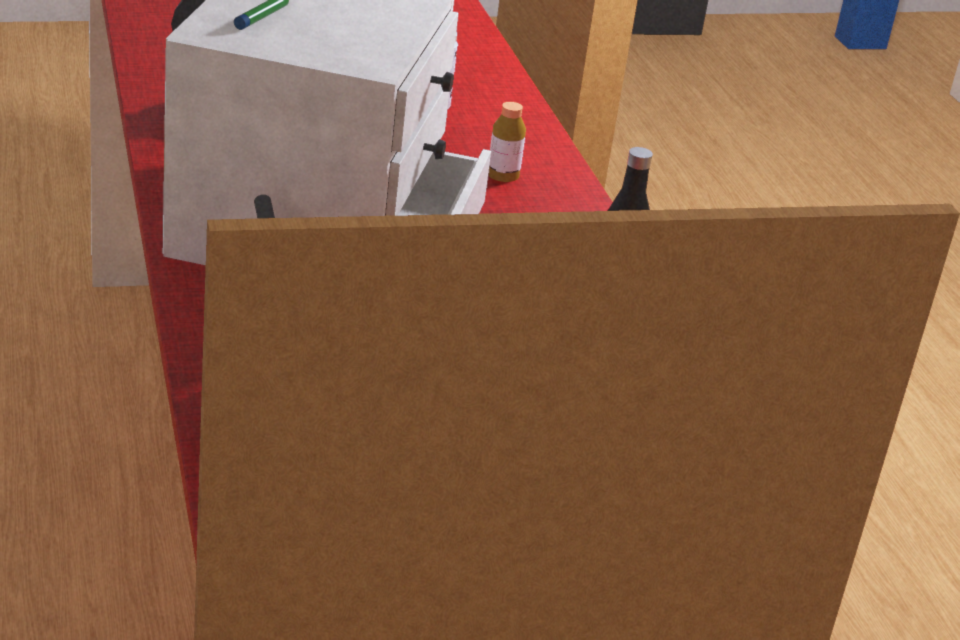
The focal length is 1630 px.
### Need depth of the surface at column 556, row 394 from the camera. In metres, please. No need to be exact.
Looks like 1.6m.

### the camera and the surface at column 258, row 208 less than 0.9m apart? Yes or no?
No.

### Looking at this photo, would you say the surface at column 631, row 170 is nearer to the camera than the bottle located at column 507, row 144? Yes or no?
Yes.

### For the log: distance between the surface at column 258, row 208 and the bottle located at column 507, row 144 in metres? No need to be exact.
I get 0.5m.

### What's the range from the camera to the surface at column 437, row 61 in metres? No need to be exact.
Looks like 2.2m.

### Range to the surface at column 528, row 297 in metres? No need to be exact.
1.5m from the camera.

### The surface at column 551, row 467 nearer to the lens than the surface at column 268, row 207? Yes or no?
Yes.

